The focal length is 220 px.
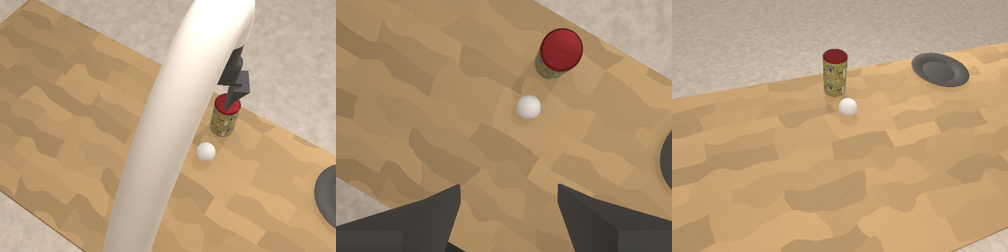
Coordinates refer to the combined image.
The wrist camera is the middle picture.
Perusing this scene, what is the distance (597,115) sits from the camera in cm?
46.3

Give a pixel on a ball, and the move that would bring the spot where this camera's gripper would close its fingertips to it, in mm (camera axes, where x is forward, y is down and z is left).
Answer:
(528, 107), offset (265, -84, -44)

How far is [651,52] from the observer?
1.282 metres

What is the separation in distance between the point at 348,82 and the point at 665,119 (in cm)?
68.8

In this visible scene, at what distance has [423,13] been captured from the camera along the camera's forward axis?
0.463 metres

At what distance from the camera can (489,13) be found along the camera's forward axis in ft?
1.490

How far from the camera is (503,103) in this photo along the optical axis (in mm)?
473

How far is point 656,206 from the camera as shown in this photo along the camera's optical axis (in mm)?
476

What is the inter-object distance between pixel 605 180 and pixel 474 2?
469mm

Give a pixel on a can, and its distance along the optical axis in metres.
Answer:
(558,53), 0.337 metres

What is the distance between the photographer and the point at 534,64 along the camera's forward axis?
0.459m

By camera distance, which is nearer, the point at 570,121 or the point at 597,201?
the point at 597,201

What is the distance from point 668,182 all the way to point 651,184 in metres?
0.030

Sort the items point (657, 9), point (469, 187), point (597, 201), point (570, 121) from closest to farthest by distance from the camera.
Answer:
point (597, 201)
point (570, 121)
point (469, 187)
point (657, 9)

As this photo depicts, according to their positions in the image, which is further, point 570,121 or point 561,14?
point 561,14

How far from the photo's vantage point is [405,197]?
510 millimetres

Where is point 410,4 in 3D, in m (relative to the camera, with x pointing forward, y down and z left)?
(0.462, -0.255, 0.197)

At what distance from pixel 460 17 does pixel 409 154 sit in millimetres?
318

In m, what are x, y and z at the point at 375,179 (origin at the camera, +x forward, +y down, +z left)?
(0.510, 0.124, 0.300)
